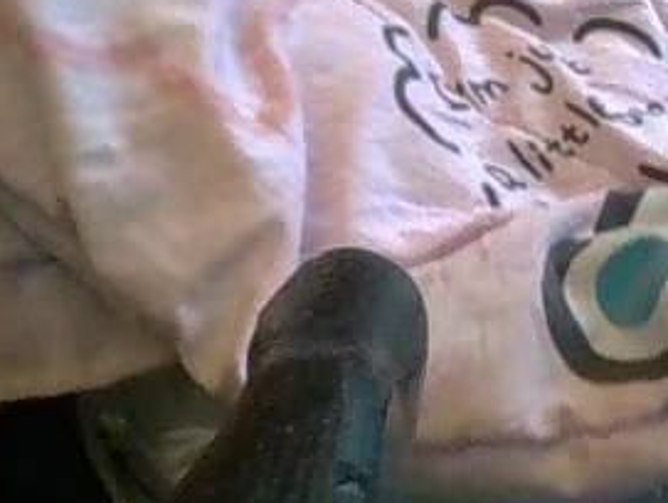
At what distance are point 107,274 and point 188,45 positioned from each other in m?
0.073

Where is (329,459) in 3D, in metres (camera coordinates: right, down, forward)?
(0.000, 0.014, 0.066)

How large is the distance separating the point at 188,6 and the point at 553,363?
156mm

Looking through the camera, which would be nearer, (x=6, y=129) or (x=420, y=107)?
(x=6, y=129)

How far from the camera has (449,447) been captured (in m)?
0.266

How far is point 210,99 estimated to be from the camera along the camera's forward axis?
11.81 inches

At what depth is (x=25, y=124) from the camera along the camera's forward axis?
297 mm

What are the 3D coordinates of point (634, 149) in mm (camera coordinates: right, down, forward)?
(107, -36, 342)

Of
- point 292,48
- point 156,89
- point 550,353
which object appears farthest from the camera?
point 292,48

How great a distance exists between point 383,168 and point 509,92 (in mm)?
78

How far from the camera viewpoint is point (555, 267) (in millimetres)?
279

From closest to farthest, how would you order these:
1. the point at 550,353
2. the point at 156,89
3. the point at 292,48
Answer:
the point at 550,353, the point at 156,89, the point at 292,48

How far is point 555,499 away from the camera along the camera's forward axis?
0.264 meters

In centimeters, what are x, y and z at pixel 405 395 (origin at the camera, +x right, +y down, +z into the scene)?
(0.6, 1.2, 8.5)

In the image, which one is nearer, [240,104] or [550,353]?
[550,353]

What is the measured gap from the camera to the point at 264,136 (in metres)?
0.302

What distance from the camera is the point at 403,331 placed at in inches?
3.45

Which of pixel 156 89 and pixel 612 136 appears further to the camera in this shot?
pixel 612 136

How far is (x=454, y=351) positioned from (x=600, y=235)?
0.056 meters

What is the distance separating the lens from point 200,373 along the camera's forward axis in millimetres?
281

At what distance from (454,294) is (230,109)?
0.283 ft

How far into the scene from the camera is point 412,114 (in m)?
0.340

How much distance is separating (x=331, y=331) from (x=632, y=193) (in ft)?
0.753
